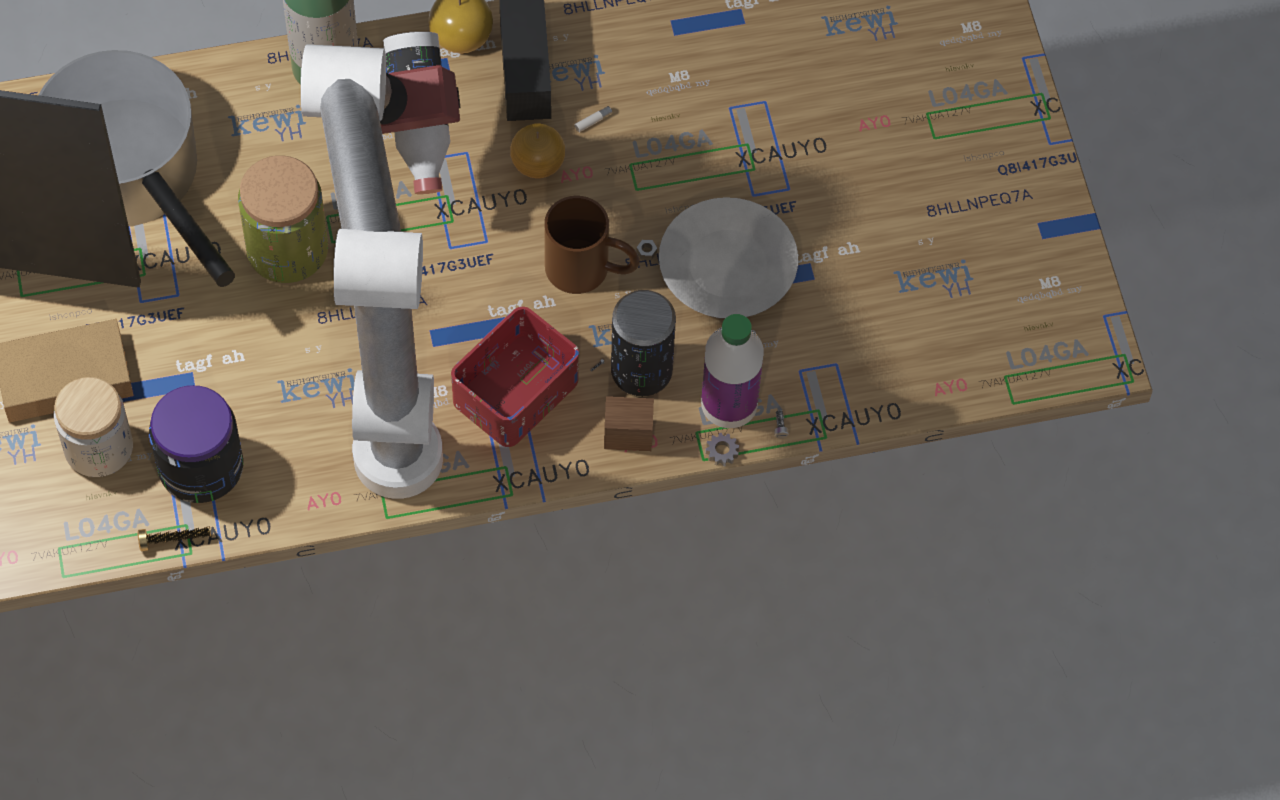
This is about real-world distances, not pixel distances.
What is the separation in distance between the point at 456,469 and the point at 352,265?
45.8 centimetres

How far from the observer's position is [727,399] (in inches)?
137.94

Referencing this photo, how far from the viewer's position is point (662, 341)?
3476 mm

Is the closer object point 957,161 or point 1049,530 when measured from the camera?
point 957,161

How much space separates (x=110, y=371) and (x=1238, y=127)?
1.708 metres

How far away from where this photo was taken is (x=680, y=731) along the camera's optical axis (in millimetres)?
4099

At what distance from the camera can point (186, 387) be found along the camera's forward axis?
3449mm

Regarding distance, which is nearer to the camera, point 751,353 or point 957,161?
point 751,353

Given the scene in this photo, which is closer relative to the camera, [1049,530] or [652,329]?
[652,329]

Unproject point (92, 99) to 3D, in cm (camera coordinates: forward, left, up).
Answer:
(371.4, 60.4, 33.2)

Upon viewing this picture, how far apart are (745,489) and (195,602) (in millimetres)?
702

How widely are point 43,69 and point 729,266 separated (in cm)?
128.6

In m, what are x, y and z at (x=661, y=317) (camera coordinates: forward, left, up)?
(3.482, -0.022, 0.085)

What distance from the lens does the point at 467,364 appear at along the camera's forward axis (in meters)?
3.536

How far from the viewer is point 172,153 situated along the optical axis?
3593mm

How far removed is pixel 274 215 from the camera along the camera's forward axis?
3518 millimetres

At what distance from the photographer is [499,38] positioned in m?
3.782
